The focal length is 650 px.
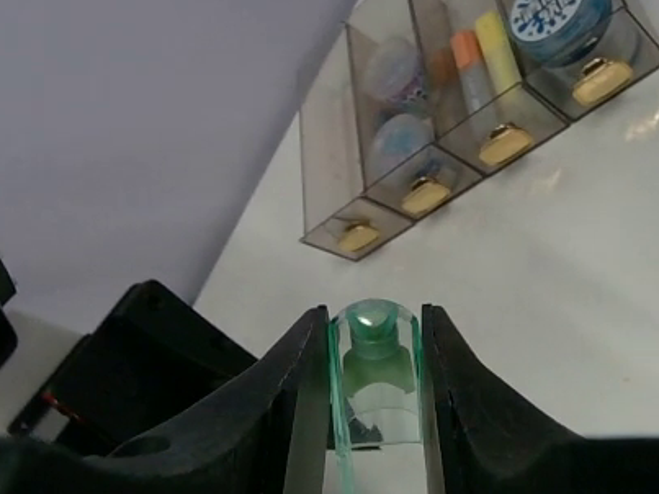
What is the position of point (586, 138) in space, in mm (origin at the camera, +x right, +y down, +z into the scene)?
(181, -77, 436)

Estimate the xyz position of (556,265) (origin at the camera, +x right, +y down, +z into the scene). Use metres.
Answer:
(0.154, 0.013, 0.423)

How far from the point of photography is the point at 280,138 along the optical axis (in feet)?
2.641

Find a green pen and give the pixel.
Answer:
(372,470)

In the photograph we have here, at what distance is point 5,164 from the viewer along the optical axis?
2.283 ft

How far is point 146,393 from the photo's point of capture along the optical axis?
277mm

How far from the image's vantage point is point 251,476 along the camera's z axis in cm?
7.0

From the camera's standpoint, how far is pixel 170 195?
78.1 centimetres

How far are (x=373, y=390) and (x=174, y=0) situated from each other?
2.094 feet

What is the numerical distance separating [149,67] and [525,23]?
43.8 cm

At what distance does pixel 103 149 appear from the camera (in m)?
0.728

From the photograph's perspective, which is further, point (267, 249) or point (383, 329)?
point (267, 249)

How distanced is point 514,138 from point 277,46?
398 mm

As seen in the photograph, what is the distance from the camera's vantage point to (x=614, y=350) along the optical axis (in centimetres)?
37.3

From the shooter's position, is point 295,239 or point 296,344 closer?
point 296,344

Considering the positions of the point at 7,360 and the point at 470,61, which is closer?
the point at 7,360

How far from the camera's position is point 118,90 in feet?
2.321

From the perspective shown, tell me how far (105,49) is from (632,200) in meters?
0.541
